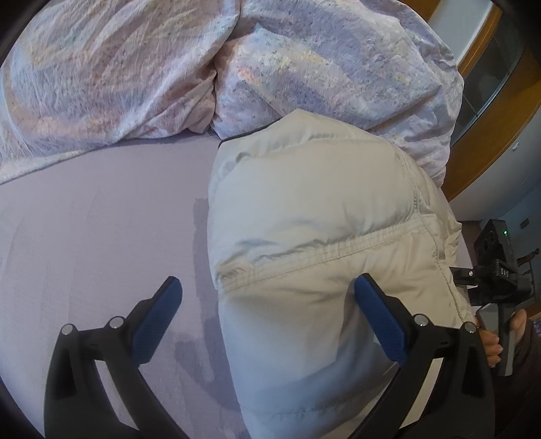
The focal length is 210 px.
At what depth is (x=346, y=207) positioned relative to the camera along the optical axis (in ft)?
0.38

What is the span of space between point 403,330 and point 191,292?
0.16 metres

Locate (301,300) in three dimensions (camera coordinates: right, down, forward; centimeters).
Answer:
(1.7, 4.2, 10.4)

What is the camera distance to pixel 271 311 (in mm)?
102

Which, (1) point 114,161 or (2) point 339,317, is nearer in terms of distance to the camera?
(2) point 339,317

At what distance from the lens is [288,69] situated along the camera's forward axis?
216 millimetres

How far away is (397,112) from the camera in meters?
0.26

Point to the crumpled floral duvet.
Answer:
(135,68)

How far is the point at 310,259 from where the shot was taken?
11.1 centimetres

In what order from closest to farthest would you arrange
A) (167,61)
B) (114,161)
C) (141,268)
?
(141,268) → (167,61) → (114,161)

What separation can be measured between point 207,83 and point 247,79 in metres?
0.06

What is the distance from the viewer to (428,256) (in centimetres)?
11.3

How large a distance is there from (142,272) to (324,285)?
0.15 m

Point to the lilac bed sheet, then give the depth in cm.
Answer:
[101,216], 16.7 cm

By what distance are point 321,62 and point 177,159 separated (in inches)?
9.34

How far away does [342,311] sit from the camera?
0.10 metres

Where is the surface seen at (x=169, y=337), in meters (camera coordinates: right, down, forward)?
(-0.087, 0.103, 0.146)

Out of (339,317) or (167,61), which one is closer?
(339,317)

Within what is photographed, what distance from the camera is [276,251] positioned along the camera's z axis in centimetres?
11.3
